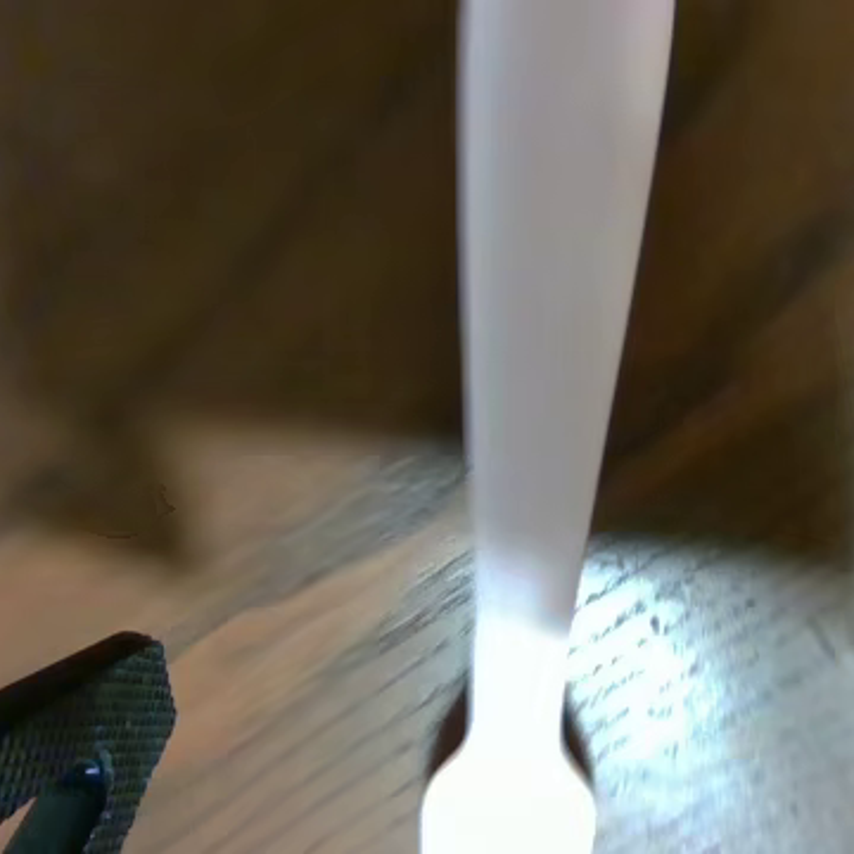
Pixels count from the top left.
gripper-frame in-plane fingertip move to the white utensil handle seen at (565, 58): 0.5 cm right, then 7.3 cm up.
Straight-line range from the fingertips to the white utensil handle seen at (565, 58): 7.6 cm.
